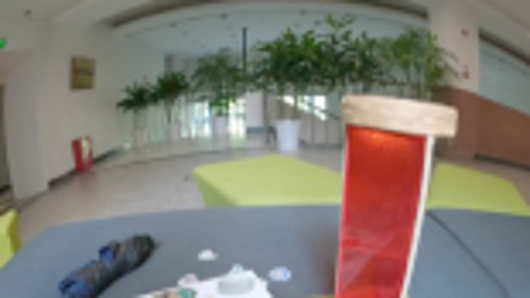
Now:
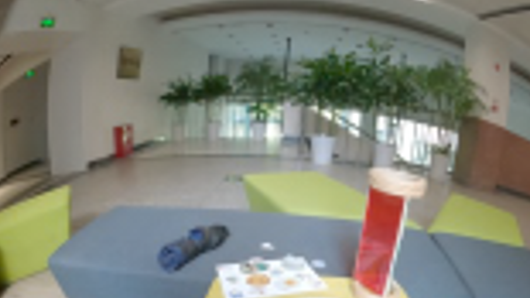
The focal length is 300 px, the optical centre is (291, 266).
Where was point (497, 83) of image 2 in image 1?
[466, 49]
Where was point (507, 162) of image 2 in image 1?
[484, 130]
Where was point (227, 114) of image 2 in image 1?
[187, 113]
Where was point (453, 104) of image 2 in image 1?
[422, 73]
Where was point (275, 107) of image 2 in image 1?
[236, 100]
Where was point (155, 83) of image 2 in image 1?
[111, 91]
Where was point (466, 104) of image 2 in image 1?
[436, 72]
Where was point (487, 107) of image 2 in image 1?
[458, 74]
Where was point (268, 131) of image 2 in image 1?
[231, 125]
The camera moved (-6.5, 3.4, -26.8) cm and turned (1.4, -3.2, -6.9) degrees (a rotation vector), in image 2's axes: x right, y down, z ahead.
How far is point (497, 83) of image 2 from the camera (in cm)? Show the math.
Match in image 1: (466, 49)
Lens distortion: too large to triangulate
Depth by eye ≈ 329.6 cm
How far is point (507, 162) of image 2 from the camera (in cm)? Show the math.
Match in image 1: (484, 130)
Lens distortion: too large to triangulate
Depth by eye ≈ 426.4 cm
